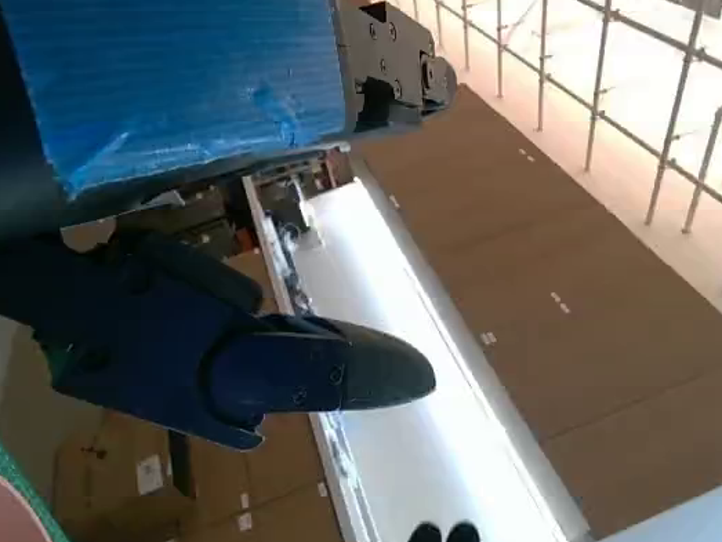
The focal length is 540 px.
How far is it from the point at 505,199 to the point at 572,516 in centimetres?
157.5

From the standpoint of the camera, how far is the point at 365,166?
3352mm

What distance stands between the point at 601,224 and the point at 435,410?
1.157 meters

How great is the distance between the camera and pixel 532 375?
2.034 m

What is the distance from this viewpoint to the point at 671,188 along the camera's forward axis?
3089mm

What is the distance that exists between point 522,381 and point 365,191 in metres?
1.832

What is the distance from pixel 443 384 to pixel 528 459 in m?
0.592

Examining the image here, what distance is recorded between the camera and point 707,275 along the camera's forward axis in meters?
2.635

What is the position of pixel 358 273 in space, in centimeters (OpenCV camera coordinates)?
(-1.5, 1.4, 307.8)

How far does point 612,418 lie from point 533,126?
2.381 m

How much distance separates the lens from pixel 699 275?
2642 millimetres

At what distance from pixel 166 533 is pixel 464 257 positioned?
1.654 metres

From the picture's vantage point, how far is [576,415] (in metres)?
1.884

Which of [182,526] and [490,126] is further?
[490,126]

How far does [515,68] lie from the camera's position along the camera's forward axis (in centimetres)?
407.1

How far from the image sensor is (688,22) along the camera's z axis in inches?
115.35

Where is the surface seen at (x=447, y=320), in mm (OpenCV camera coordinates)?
(387, 220, 2419)

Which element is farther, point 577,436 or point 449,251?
point 449,251

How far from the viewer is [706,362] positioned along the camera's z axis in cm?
191.9

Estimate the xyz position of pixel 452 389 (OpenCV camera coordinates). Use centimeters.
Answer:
(40.4, 52.5, 241.3)

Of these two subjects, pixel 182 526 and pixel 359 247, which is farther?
pixel 359 247
